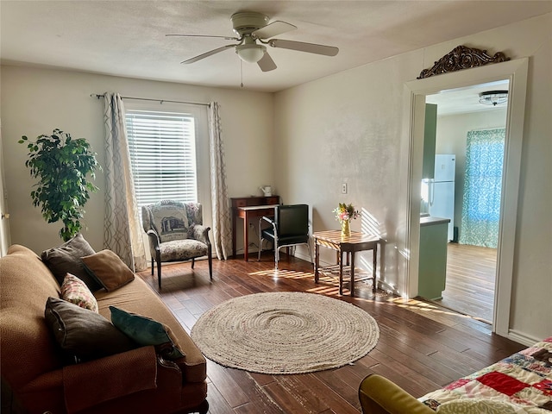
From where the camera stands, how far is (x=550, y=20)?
8.66 ft

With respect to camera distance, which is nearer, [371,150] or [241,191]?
[371,150]

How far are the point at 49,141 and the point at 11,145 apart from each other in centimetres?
59

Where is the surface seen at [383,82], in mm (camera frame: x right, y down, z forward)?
(1186, -1376, 3988)

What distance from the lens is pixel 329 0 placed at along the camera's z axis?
246 centimetres

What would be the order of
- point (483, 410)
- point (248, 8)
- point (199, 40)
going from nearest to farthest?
point (483, 410) → point (248, 8) → point (199, 40)

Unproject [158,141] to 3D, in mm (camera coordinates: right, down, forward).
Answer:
(-1678, -928, 5148)

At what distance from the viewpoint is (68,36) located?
3.12 meters

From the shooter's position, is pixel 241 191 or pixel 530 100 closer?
pixel 530 100

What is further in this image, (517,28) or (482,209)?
(482,209)

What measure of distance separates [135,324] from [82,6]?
7.26ft

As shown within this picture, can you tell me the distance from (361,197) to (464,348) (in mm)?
2046

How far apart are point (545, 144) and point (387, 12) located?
1.54 m

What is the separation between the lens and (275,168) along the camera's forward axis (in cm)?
612

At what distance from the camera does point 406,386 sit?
7.71 ft

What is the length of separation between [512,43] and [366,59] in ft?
4.69

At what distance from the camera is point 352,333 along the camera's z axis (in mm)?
3096

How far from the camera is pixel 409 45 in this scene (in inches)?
136

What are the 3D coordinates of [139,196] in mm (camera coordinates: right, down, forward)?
(-1922, -152, 5078)

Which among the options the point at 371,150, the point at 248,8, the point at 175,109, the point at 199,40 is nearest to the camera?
the point at 248,8

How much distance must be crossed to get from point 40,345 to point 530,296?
3300 mm

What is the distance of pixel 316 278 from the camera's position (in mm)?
4426

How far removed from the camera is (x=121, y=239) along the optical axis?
15.6 feet
